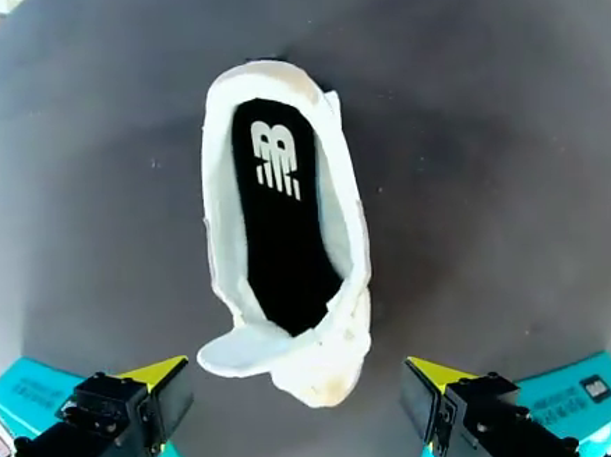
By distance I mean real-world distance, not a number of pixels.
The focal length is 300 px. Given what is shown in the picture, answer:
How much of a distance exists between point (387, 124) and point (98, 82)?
0.29 m

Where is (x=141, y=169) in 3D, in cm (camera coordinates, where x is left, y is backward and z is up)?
(15.7, -24.9, 6.0)

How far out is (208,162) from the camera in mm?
166

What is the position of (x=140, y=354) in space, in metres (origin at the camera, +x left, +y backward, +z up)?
(0.210, -0.306, -0.157)

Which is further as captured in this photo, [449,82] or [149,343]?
[149,343]

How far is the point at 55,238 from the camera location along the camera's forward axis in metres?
0.28

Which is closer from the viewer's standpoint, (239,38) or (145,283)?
(239,38)

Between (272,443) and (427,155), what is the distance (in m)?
0.41

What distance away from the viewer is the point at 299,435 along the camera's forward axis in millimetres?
325

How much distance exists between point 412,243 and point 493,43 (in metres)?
0.22

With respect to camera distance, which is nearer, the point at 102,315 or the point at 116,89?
the point at 116,89

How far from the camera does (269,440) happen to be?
13.06 inches

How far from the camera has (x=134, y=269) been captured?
27.6 cm

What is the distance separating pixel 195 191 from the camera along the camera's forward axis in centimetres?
25.3

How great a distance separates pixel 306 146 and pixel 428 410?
0.561 ft

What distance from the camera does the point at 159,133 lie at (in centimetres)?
24.0

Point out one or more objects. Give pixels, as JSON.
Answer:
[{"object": "white shoe", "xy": [335, 208]}]

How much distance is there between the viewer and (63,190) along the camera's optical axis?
0.26 meters
